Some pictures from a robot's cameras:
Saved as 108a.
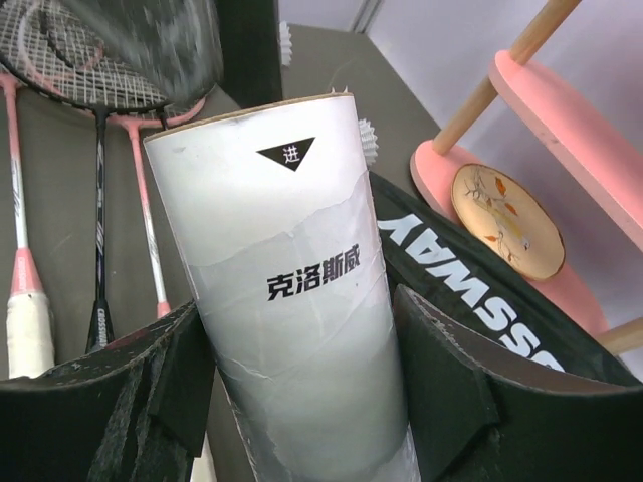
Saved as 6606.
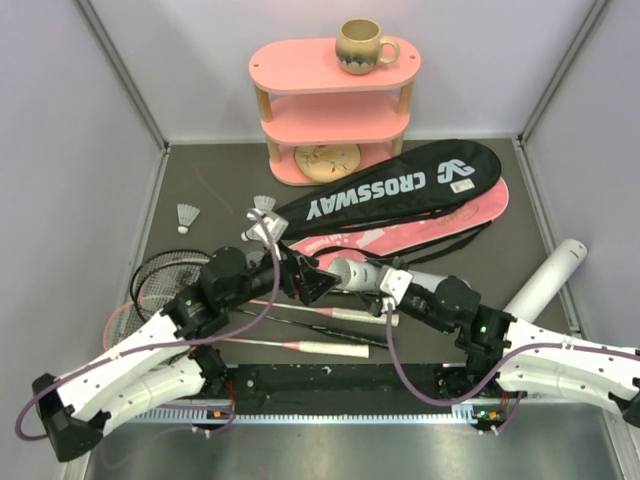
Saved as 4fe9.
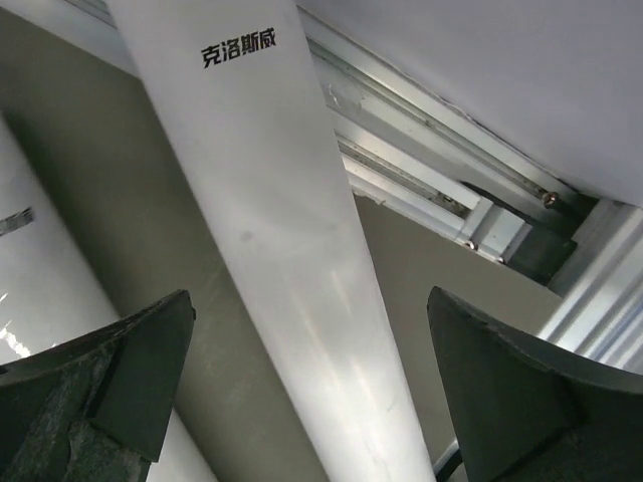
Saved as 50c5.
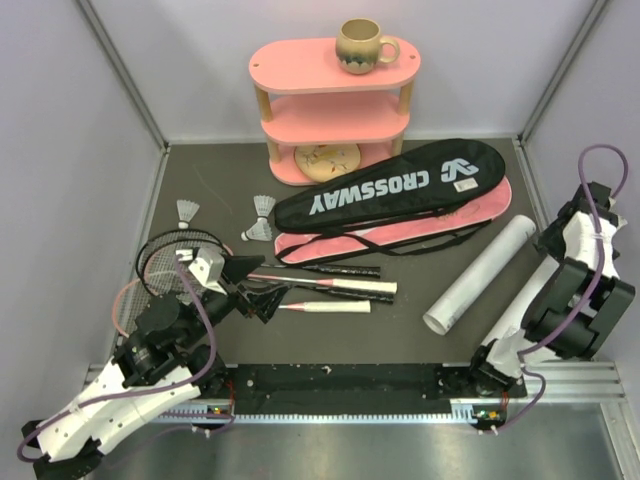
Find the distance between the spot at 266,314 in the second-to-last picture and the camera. ~18.1 cm
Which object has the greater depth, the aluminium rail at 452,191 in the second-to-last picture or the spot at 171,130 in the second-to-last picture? The aluminium rail at 452,191 in the second-to-last picture
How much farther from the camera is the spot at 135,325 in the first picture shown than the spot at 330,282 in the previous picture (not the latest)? 14.5 cm
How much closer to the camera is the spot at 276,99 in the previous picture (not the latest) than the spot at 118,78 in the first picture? 29.7 cm
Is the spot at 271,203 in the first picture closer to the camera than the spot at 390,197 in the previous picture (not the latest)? Yes
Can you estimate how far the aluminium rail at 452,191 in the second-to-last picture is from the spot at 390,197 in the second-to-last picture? ~4.5 cm
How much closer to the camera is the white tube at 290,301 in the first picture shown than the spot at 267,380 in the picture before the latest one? 16.6 cm
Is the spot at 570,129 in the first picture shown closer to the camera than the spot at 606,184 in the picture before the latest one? No
